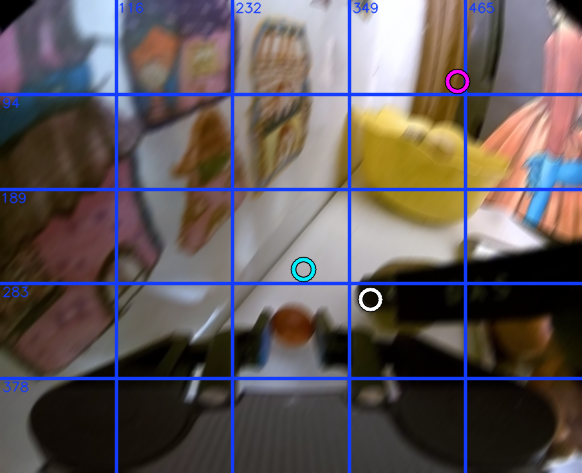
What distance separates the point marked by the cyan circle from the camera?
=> Around 0.231 meters
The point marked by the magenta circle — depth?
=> Around 0.303 meters
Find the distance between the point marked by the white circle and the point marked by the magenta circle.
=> Around 0.401 meters
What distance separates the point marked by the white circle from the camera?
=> Around 0.149 meters
